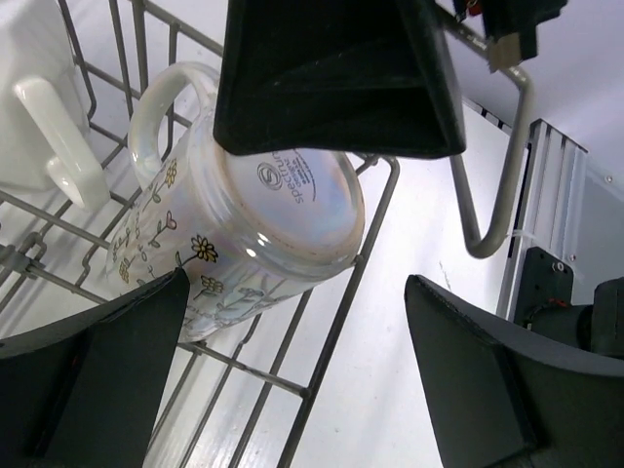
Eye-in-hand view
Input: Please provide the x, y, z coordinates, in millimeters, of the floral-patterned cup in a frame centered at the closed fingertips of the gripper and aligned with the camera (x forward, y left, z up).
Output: -19, 12, 20
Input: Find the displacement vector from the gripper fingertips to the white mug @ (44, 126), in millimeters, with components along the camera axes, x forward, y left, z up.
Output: 20, 114, 67
